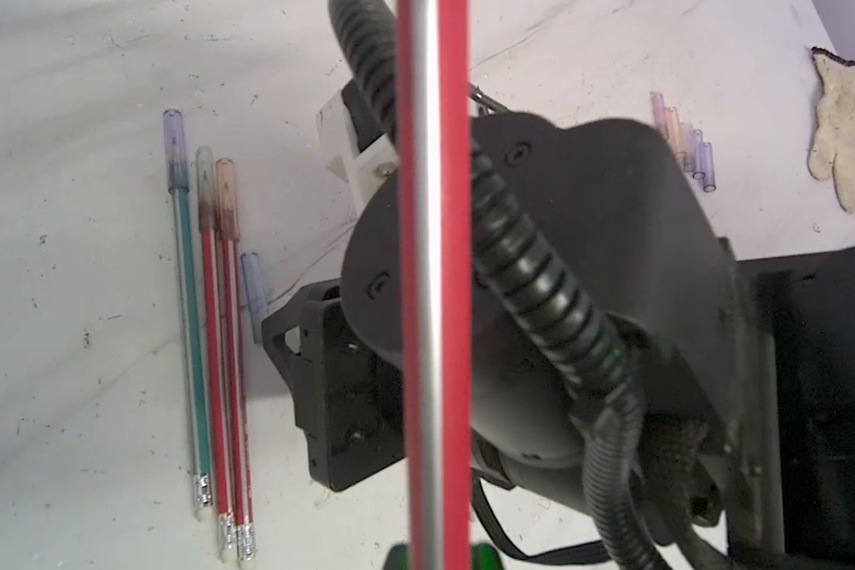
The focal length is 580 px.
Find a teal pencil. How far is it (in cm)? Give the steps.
Pixel: (181, 186)
Endpoints: (176, 110), (207, 512)
Span in pixels = √((207 - 176)² + (512 - 110)²) = 403 px
Real span ≈ 20.3 cm
Distance from the camera = focal length · real span / span in pixels = 580 · 20.3 / 403 = 29.2 cm
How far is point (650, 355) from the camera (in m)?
0.098
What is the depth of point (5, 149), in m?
0.290
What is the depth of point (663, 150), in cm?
10.7
